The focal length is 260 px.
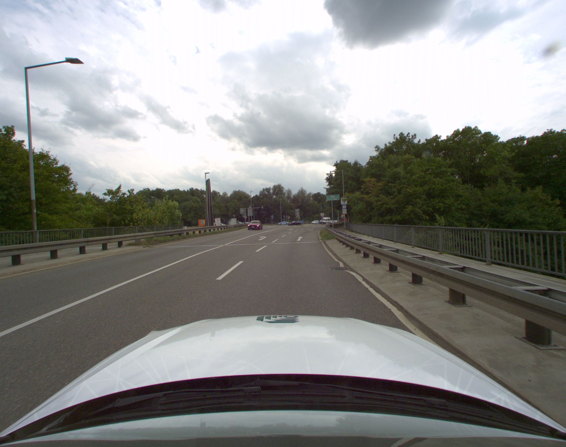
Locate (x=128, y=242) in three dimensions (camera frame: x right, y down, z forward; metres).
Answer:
(-8.62, 1.06, 14.08)

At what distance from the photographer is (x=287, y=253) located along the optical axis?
11876 mm

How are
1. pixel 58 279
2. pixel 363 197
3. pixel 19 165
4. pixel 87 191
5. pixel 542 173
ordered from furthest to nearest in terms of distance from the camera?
pixel 542 173
pixel 363 197
pixel 87 191
pixel 19 165
pixel 58 279

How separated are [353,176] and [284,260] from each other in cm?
3314

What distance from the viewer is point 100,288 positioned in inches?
219

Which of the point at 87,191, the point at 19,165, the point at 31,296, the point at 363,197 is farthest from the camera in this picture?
the point at 363,197

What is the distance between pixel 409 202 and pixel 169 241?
21807mm

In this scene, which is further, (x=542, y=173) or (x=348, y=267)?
(x=542, y=173)

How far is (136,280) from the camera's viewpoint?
20.8ft

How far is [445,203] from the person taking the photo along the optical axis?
26.4 metres

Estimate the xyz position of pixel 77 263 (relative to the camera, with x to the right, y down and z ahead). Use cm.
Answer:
(-728, 138, 886)

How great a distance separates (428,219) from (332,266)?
22383mm

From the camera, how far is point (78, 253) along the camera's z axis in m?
10.8

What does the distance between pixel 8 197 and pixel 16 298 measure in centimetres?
1026

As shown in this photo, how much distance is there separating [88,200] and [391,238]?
996 inches

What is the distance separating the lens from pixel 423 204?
26034mm

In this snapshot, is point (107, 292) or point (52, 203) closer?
point (107, 292)

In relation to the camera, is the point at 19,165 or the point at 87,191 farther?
the point at 87,191

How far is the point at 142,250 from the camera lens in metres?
12.4

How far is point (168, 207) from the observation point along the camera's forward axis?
2459cm

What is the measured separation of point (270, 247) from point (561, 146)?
5428 centimetres

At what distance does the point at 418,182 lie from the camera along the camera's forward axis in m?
27.8

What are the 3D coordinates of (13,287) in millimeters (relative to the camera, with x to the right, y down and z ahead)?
(-6104, 1430, 5623)
